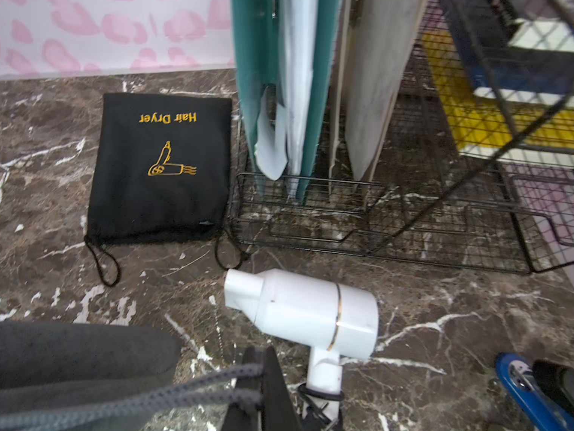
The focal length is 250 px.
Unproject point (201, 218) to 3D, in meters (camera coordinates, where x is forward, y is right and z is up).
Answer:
(0.314, -0.111, -0.004)

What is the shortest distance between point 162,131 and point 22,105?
26.9cm

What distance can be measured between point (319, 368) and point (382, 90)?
24.8 cm

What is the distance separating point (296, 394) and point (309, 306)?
0.103 meters

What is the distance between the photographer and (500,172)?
1.447 feet

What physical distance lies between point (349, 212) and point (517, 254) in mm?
236

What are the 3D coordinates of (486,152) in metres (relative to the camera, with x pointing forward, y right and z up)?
(0.312, 0.219, 0.066)

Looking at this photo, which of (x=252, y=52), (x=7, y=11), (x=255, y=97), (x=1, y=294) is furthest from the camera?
(x=7, y=11)

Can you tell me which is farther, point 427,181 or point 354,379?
point 427,181

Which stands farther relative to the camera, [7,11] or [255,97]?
[7,11]

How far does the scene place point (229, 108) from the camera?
0.425m

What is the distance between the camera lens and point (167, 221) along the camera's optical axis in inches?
12.78

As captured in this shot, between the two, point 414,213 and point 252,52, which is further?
point 414,213

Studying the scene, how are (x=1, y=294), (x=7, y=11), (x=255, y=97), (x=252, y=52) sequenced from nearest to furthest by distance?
(x=252, y=52) < (x=255, y=97) < (x=1, y=294) < (x=7, y=11)

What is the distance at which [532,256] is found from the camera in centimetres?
39.0

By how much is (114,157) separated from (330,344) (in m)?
0.372

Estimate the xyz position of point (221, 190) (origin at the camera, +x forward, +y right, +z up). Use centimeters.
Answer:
(34.5, -9.3, 3.2)

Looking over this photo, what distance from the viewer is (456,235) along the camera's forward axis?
0.393 meters

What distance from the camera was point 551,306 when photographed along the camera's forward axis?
368mm

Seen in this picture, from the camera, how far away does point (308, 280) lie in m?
0.277

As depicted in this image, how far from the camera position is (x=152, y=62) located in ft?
1.558

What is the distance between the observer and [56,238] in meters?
0.307

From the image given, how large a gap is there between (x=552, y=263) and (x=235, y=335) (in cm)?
43.4
